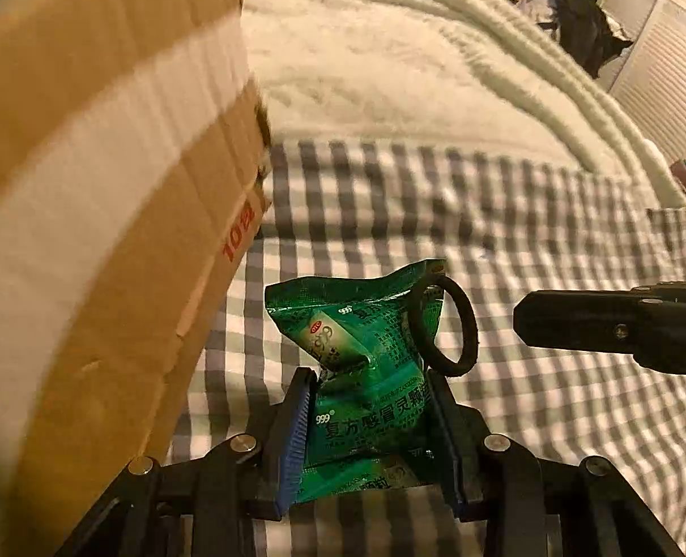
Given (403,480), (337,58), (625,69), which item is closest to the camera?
(403,480)

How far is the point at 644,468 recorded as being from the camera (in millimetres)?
120

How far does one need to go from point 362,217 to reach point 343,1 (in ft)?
1.291

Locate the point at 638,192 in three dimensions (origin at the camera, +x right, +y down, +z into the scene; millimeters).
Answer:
(303, -92, 255)

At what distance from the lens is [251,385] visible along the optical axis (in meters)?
0.146

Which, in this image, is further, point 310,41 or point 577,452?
point 310,41

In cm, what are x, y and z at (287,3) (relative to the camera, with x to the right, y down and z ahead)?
(-8.8, -38.5, 37.1)

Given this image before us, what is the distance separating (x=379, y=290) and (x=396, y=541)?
0.098 meters

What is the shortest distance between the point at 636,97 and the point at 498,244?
8.216 feet

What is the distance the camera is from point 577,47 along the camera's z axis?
3.453ft

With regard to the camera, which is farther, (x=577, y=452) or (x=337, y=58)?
(x=337, y=58)

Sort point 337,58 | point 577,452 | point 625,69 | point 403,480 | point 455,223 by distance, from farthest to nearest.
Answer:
point 625,69
point 337,58
point 455,223
point 577,452
point 403,480

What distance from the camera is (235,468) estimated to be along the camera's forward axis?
68 mm

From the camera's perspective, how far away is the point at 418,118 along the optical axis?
21.6cm

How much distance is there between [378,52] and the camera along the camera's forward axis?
0.303m

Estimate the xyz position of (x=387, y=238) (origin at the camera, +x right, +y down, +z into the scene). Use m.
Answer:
(0.026, -0.024, 0.204)

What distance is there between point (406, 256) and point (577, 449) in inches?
5.94

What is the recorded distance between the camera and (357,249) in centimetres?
20.0

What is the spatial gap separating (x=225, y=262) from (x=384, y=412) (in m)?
0.092

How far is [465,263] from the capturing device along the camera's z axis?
0.674 ft

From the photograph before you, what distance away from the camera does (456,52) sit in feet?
1.042

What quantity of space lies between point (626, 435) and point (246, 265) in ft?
0.808

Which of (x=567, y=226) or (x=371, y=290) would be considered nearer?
(x=371, y=290)
